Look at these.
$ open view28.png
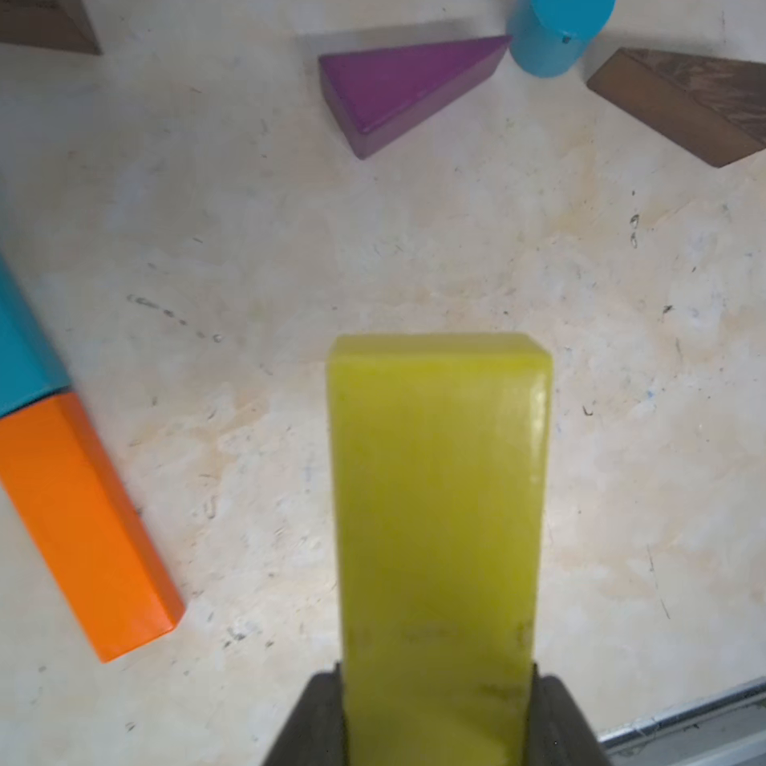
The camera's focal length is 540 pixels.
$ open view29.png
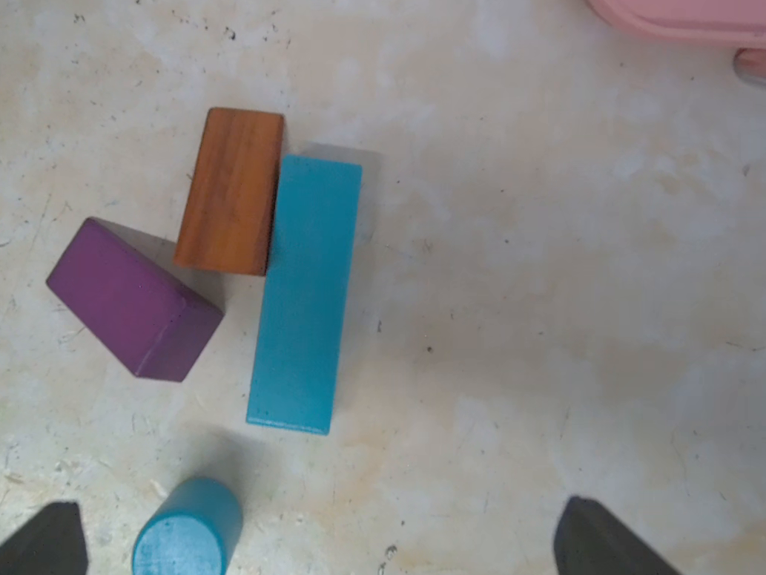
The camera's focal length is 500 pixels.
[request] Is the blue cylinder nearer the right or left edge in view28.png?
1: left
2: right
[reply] 2
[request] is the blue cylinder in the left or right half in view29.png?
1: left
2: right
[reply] 1
